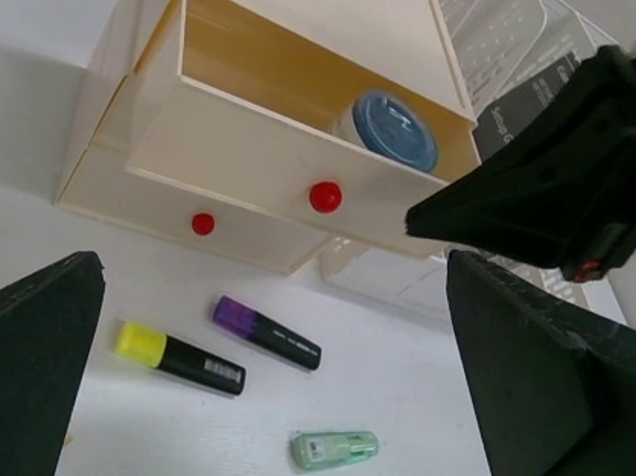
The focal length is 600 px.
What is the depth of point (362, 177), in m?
0.343
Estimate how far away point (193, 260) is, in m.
0.522
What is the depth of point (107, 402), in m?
0.414
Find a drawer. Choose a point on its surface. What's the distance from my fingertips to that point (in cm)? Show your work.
Where the fingertips would meet: pixel (269, 263), depth ≈ 14.9 cm
Drawer: pixel (101, 189), depth ≈ 45.8 cm
Ahead = object depth - fingertip depth = 45.8 - 14.9 = 30.9 cm
Right of the fingertips ≈ -14.2 cm
Down from the fingertips ≈ -2.3 cm
Straight-line distance = sqrt(ahead^2 + right^2 + down^2) = sqrt(30.9^2 + (-14.2)^2 + (-2.3)^2) = 34.1 cm
